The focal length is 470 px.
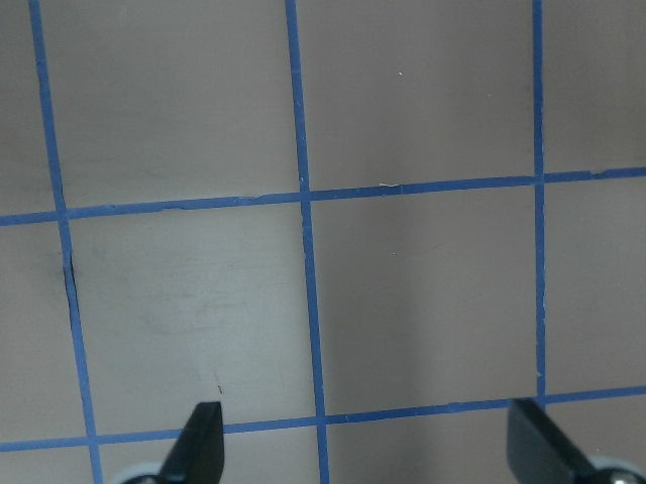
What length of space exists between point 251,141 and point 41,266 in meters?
0.246

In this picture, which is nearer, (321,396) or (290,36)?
(290,36)

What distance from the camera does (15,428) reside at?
1.592ft

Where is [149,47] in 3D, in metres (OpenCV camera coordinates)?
(-0.171, -0.187, 0.449)

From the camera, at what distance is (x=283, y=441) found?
1.643 ft

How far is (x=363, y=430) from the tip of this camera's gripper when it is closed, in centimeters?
37.4

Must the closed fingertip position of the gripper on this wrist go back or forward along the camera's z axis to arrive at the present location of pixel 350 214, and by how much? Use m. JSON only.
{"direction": "forward", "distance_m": 0.316}

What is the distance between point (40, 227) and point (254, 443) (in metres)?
0.312

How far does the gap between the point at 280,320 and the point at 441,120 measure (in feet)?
0.861

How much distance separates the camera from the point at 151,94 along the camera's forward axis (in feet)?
1.490

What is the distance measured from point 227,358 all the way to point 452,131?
32.9 centimetres

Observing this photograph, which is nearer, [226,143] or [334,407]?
[226,143]

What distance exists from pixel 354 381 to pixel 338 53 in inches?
13.25

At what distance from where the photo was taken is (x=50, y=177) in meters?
0.459

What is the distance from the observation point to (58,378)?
0.481 meters

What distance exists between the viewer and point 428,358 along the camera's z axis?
0.498 m

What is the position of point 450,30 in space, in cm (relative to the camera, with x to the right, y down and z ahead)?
(12.2, -20.8, 46.1)

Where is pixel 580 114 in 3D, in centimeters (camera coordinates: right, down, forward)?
(25.9, -13.0, 47.6)

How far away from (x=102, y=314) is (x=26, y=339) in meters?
0.082

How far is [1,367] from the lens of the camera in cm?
47.7

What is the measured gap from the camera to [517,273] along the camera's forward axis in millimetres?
492

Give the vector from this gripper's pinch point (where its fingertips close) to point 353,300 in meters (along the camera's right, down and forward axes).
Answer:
(0.016, 0.004, 0.327)

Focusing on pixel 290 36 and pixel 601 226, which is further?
pixel 601 226

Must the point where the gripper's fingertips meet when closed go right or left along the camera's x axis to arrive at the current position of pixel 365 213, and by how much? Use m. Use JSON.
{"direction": "right", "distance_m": 0.027}

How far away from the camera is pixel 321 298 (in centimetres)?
48.5
